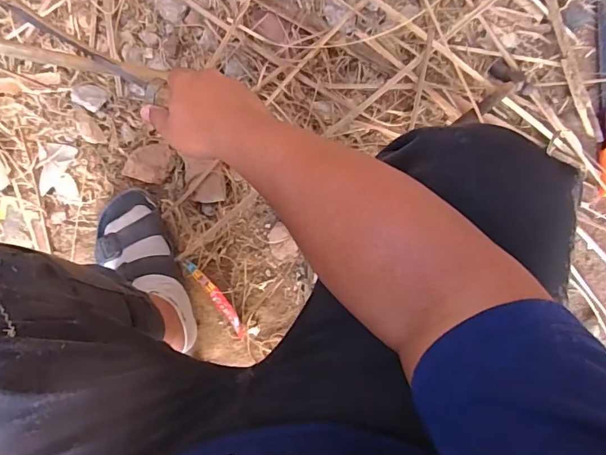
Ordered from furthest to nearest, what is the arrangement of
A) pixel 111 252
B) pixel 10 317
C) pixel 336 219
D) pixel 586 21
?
pixel 586 21, pixel 111 252, pixel 10 317, pixel 336 219

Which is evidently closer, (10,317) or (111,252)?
(10,317)

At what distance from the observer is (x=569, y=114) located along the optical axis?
0.750 m

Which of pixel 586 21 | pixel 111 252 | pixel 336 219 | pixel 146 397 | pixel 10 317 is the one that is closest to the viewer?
pixel 336 219

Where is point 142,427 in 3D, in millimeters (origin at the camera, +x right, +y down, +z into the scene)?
(-125, 155, 354)

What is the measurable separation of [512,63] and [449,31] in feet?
0.398

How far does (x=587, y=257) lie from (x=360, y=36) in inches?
21.16

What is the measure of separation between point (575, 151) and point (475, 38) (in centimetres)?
25.4

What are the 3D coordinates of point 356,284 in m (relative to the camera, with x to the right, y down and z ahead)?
(0.034, 0.036, 0.287)

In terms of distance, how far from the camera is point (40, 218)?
0.694 m

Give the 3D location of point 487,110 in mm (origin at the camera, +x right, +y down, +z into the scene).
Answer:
(300, -191, 712)

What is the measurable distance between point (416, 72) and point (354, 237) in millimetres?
528

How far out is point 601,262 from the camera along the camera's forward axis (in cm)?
75.2

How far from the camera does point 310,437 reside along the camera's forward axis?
343mm

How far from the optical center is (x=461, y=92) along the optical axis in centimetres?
72.7

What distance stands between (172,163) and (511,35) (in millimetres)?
609

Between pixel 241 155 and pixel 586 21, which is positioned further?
pixel 586 21

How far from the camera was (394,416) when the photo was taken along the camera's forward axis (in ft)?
1.057

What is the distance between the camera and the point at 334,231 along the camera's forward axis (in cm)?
29.1

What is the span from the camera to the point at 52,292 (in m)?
0.361

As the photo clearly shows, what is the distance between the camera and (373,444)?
12.68 inches

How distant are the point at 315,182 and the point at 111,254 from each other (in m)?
0.477

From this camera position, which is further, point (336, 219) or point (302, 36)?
point (302, 36)
